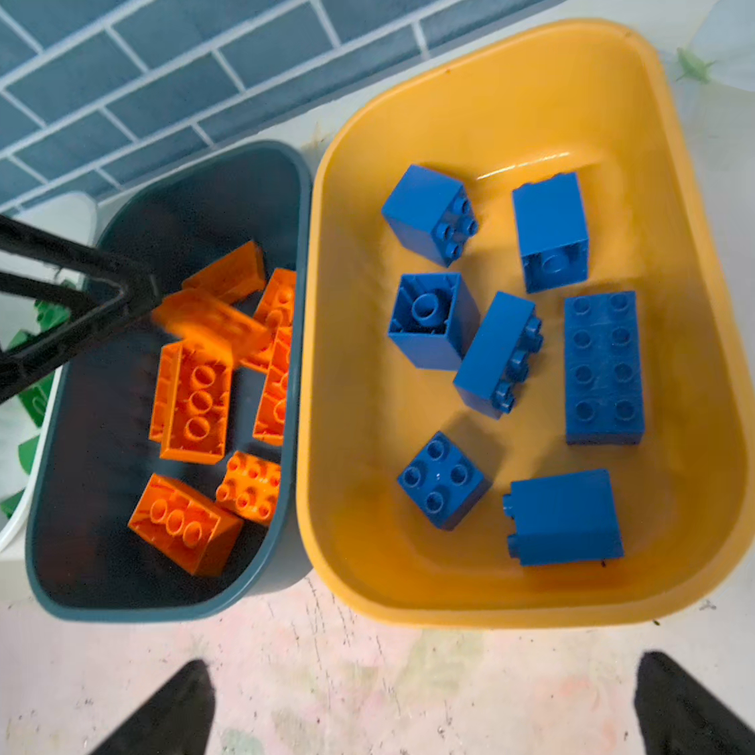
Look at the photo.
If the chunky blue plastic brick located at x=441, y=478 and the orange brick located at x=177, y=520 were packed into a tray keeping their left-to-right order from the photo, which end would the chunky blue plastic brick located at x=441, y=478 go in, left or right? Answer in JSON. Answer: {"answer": "right"}
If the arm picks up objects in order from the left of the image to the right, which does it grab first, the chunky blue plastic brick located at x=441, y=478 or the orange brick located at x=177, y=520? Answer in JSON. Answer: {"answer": "the orange brick"}
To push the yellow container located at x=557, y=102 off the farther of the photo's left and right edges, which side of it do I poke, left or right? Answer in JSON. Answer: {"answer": "right"}
